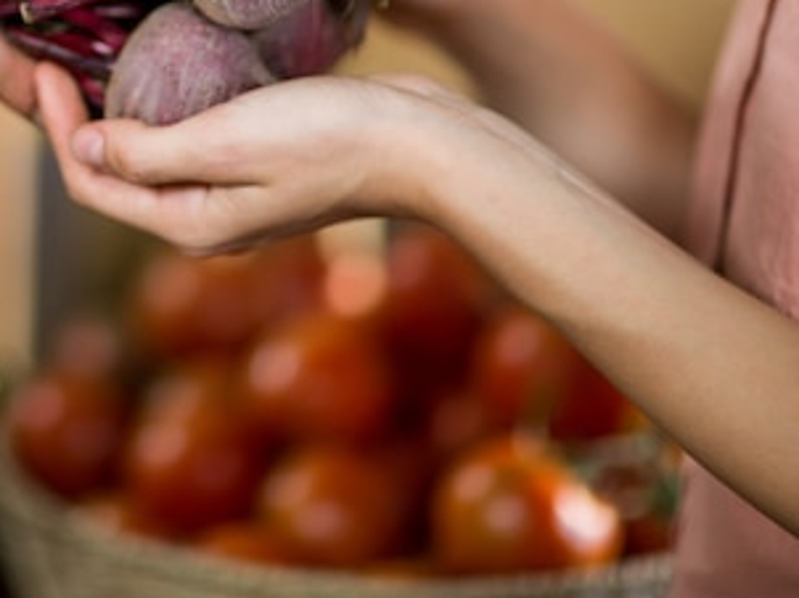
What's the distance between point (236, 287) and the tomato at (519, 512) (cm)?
22 cm
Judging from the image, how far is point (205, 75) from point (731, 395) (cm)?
19 cm
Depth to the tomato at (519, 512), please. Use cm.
104 cm
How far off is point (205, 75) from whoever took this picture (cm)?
88 cm
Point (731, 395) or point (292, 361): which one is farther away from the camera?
Point (292, 361)
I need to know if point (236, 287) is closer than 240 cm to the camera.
Yes
